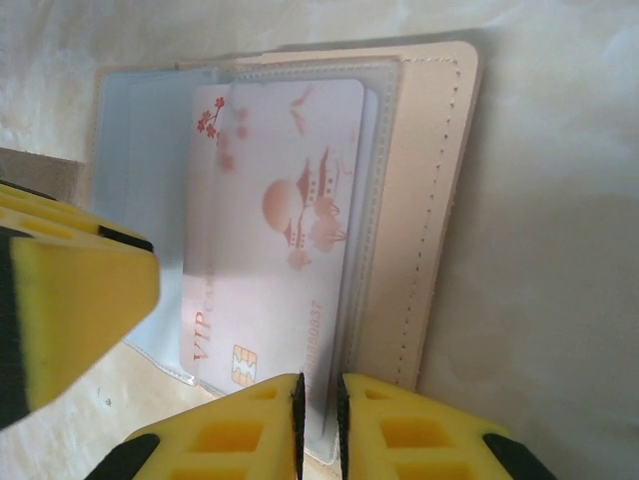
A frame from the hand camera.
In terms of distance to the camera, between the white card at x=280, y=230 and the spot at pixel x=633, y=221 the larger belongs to the white card at x=280, y=230.
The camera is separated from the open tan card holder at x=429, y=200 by 83mm.
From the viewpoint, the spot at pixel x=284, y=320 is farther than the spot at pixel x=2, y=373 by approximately 28mm.
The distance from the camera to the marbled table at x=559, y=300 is 71mm.
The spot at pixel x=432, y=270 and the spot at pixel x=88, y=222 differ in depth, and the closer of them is the spot at pixel x=432, y=270.
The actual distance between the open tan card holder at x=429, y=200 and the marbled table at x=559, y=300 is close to 31mm.
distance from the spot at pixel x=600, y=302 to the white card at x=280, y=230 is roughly 69mm
